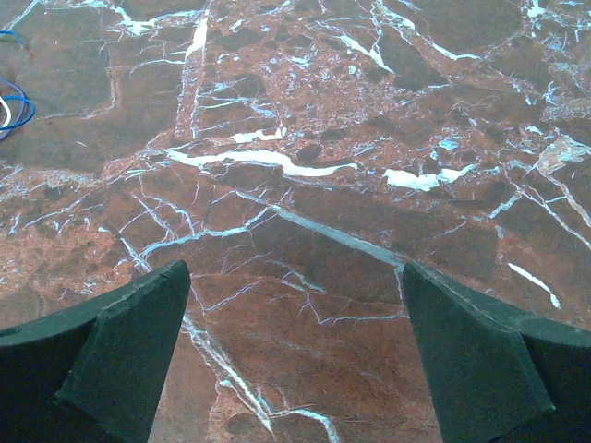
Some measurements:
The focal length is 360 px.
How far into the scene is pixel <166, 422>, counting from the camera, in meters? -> approximately 0.177 meters
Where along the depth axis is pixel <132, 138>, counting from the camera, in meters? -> approximately 0.252 meters
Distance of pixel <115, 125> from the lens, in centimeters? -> approximately 25.8 centimeters
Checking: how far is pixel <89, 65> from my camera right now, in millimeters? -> approximately 285 millimeters
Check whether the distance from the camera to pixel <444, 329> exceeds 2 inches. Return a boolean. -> true
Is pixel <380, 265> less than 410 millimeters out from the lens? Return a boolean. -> true
